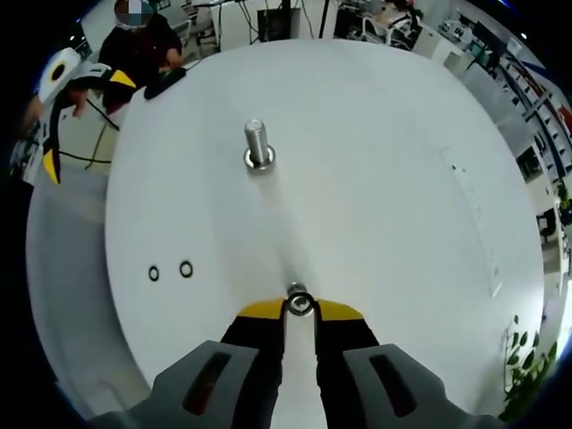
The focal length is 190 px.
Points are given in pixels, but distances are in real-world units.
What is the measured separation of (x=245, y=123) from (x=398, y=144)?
0.742 feet

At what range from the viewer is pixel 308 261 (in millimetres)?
188

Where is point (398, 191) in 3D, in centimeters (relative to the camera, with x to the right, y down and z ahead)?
(13.5, -3.5, 21.6)

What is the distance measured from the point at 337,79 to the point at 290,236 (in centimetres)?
30.3

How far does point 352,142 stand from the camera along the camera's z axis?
0.765ft

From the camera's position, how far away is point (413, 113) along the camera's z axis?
26.8 centimetres

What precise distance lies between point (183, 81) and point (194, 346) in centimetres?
47.0

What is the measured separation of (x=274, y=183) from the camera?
8.30 inches

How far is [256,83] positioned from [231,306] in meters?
0.339

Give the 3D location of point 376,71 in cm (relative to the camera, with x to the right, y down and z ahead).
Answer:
(19.3, -34.3, 30.7)

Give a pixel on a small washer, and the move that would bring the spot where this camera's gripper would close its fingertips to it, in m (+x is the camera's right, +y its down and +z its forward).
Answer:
(298, 304), offset (0.000, -0.003, -0.004)

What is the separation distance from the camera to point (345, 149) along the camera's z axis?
0.229 metres

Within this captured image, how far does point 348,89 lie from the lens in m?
0.270

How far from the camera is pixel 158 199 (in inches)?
7.88

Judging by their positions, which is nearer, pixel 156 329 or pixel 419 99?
pixel 156 329

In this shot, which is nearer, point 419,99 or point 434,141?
point 434,141

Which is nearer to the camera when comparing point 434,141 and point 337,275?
point 337,275

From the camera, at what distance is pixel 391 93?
28.1cm
